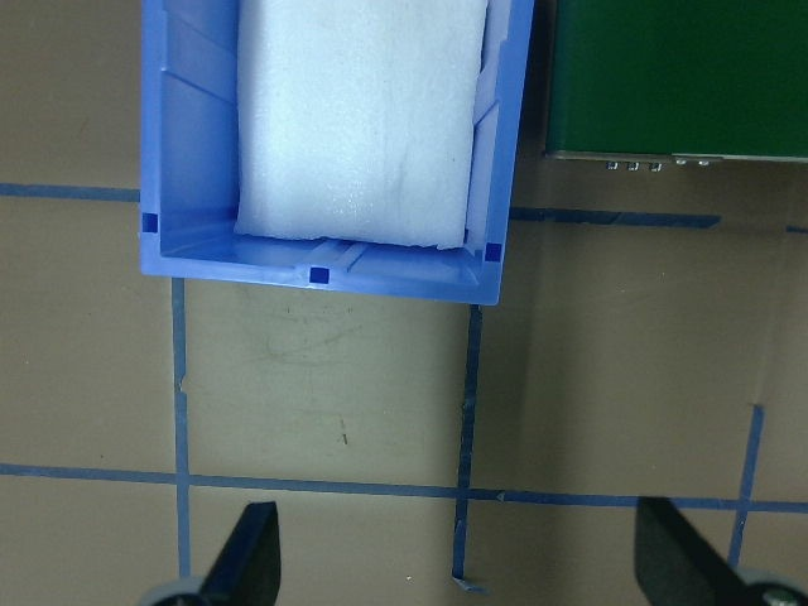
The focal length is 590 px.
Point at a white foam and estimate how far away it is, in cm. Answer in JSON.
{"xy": [357, 89], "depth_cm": 40.3}
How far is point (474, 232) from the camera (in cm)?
37.7
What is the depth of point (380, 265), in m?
0.360
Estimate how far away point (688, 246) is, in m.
0.456
